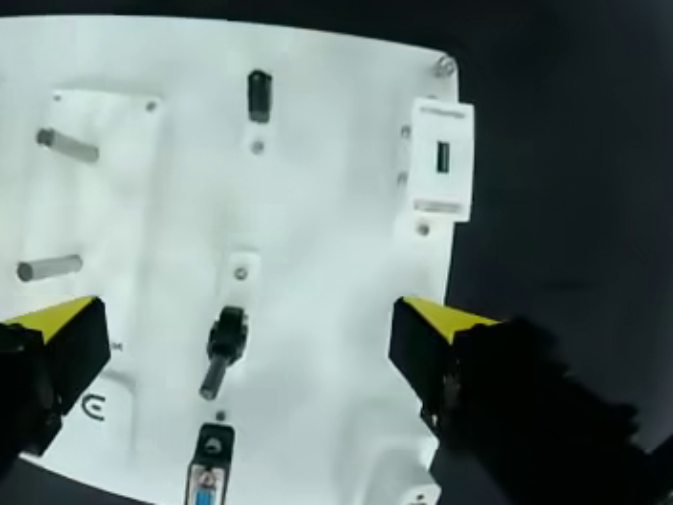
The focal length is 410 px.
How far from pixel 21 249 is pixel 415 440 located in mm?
196

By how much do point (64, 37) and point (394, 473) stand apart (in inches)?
9.95

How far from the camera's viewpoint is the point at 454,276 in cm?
18.6

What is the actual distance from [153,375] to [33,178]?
0.355ft

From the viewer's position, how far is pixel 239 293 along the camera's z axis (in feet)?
0.546

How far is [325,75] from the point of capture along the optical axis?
0.167 metres

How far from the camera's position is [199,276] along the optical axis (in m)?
0.164

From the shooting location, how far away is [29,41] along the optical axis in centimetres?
14.3

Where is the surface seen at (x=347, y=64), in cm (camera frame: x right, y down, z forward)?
(0.7, -8.4, 16.9)

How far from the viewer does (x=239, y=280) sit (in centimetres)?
16.6

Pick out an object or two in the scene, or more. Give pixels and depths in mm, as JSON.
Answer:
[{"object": "short black connector", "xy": [226, 351], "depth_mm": 135}]

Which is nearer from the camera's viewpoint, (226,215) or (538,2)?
(226,215)

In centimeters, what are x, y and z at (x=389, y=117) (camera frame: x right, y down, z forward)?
(2.4, -5.9, 17.2)

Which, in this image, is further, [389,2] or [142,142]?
[389,2]

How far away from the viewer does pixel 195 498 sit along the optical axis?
5.03 inches

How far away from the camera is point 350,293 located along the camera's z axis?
173 mm

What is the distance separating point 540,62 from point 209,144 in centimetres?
18.3

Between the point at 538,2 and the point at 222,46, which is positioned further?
the point at 538,2
